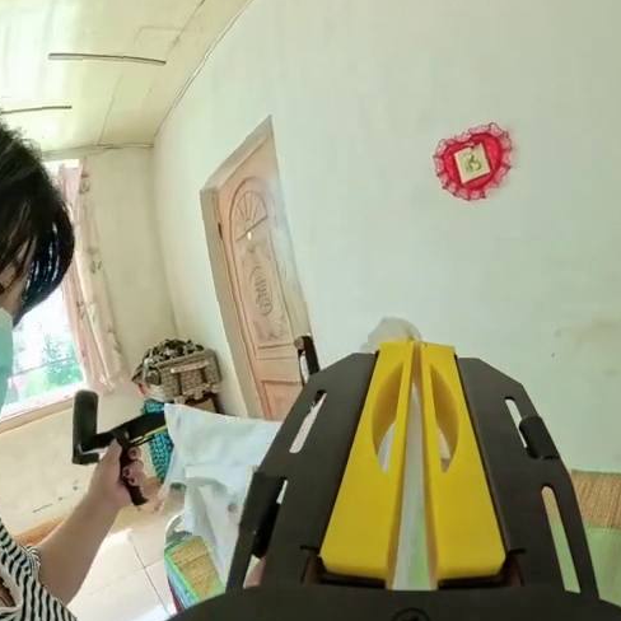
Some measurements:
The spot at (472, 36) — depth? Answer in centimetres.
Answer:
87.8 centimetres
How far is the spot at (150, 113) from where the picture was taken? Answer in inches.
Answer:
116.2 inches
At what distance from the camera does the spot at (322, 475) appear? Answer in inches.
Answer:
2.8 inches
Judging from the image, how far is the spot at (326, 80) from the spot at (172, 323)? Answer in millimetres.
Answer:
2732 millimetres
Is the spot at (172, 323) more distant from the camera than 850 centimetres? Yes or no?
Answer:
no
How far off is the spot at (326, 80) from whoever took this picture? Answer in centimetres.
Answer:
143.1 centimetres
